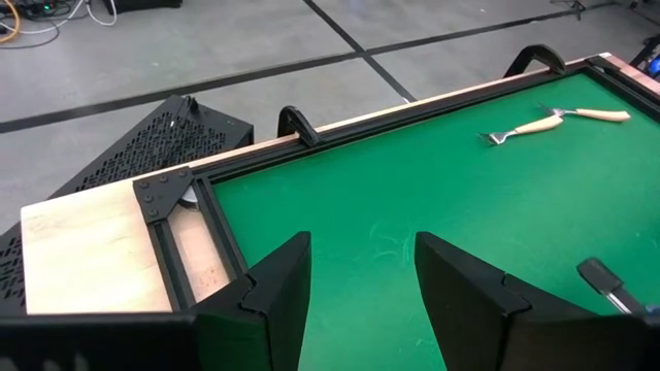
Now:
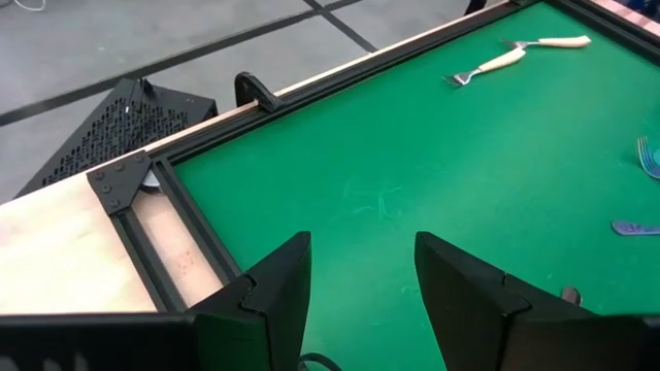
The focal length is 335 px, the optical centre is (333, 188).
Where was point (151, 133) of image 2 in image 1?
[189, 148]
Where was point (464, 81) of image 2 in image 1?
[499, 141]
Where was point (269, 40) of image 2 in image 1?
[310, 75]
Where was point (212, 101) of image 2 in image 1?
[251, 126]
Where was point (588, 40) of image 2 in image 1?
[627, 116]
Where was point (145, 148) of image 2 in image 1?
[189, 165]
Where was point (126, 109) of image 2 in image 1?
[171, 123]
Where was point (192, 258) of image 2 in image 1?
[215, 276]
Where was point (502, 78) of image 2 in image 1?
[537, 142]
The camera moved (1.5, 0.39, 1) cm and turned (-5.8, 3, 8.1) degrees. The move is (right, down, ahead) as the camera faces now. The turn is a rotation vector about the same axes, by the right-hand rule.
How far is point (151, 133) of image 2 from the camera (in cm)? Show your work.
In image 1: (189, 148)
Lens distortion: small
Without the rotation = (189, 148) rotated by (5.8, -3, -8.1) degrees = (159, 135)
Parallax in x = 159 − 151 = 8 px, too small to triangulate
Estimated depth ≈ 75.8 cm
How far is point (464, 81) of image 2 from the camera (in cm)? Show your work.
In image 1: (499, 141)
Lens distortion: small
Without the rotation = (499, 141) rotated by (5.8, -3, -8.1) degrees = (471, 86)
Parallax in x = 471 − 464 = 7 px, too small to triangulate
Estimated depth ≈ 53.4 cm
